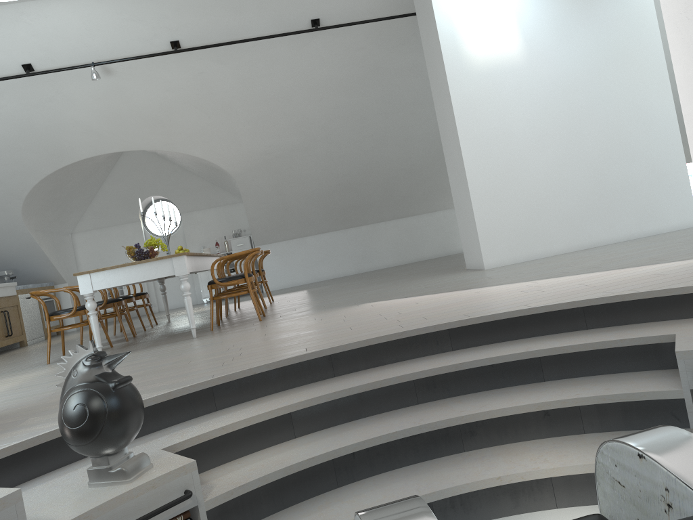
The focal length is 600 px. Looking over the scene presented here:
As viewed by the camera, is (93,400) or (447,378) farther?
(447,378)

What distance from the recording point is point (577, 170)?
22.9 feet

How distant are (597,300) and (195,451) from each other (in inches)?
91.2

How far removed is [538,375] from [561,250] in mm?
4056

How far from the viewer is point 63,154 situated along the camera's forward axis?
29.4 ft

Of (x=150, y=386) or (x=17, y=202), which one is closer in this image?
(x=150, y=386)

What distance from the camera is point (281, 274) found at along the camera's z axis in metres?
11.7

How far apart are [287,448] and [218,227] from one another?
32.0 ft

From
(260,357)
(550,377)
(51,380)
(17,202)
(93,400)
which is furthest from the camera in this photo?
(17,202)

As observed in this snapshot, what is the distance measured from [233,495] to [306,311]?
3.59 metres

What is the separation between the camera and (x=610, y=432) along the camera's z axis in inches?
109

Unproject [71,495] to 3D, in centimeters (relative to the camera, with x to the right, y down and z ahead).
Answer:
(-105, 97, 229)

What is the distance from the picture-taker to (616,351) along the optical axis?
3.08m

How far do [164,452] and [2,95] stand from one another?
282 inches

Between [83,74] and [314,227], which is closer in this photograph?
[83,74]

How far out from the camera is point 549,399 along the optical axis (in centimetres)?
287

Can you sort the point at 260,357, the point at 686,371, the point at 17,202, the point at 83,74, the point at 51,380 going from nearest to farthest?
the point at 686,371 < the point at 260,357 < the point at 51,380 < the point at 83,74 < the point at 17,202

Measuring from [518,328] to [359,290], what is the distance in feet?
13.3

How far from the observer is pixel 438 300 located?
4.75m

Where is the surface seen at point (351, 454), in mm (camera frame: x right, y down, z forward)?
(24, 988, 2789)

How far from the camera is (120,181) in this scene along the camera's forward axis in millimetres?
11350

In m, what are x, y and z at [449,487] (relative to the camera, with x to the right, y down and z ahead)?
(0.44, 1.03, 2.53)

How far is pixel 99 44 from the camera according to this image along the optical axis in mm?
7721
